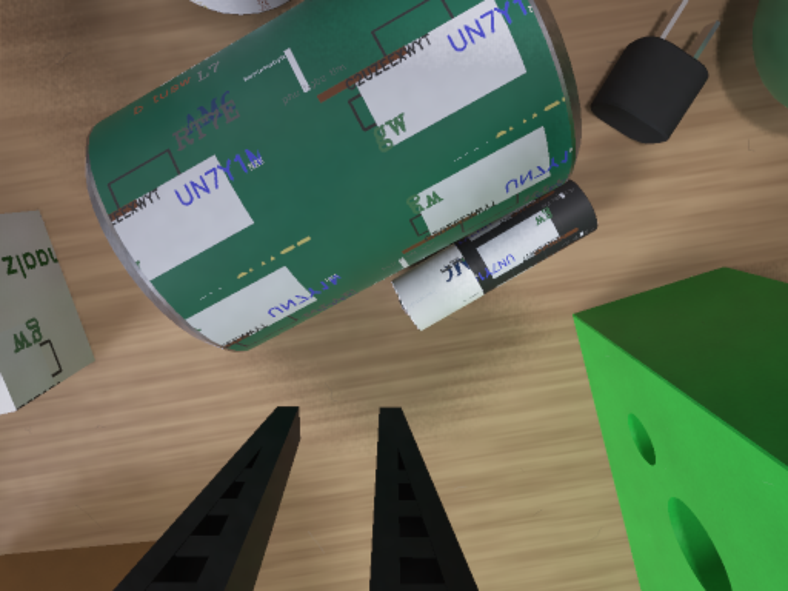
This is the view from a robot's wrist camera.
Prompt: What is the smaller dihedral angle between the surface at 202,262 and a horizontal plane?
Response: 12°

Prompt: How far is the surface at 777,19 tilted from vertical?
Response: 1°

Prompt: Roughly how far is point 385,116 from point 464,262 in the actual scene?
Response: 73 mm

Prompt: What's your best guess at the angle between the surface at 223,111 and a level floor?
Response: 29°

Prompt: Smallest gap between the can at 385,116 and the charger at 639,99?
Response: 26 mm

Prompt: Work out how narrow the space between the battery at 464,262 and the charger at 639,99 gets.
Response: 24 mm

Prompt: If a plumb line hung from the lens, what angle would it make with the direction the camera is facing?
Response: 13°

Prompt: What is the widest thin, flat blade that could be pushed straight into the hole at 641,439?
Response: 17 mm

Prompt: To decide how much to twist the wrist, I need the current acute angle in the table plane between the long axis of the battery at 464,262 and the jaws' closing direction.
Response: 31°

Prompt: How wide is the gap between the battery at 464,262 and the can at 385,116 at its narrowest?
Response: 11 mm

